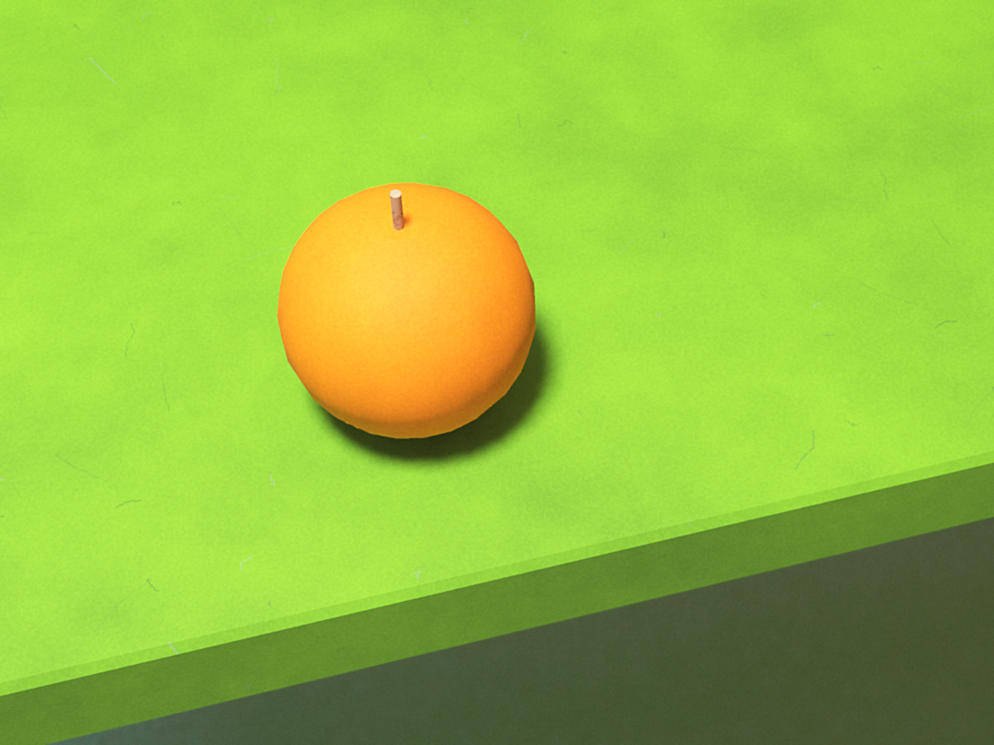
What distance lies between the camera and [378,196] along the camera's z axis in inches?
13.74

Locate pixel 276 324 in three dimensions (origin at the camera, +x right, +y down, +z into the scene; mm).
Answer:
(-58, -13, 398)

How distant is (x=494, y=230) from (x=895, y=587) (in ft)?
2.590

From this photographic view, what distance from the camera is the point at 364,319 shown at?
1.094ft

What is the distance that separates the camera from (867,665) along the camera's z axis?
1.027 metres

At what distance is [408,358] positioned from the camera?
334mm

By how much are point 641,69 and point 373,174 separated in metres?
0.090

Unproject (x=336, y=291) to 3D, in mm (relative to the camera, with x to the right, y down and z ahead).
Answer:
(-35, -18, 336)

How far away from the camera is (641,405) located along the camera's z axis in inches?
14.89

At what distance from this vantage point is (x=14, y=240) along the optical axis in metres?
0.420

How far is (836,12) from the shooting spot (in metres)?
0.475

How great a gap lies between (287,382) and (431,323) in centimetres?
6.6

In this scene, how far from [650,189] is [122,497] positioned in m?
0.168

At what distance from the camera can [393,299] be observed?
333 mm

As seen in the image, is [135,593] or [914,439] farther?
[914,439]

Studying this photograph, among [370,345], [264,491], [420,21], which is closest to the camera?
[370,345]

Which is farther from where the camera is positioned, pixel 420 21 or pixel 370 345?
pixel 420 21

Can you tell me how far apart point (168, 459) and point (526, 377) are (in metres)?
0.091

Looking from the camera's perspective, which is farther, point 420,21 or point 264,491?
point 420,21

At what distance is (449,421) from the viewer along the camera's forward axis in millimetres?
351

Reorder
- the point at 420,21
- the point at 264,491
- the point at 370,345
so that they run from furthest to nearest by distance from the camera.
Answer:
the point at 420,21
the point at 264,491
the point at 370,345

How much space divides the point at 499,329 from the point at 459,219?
2.7 centimetres

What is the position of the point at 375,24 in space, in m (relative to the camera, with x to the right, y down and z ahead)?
(-0.038, -0.109, 0.476)
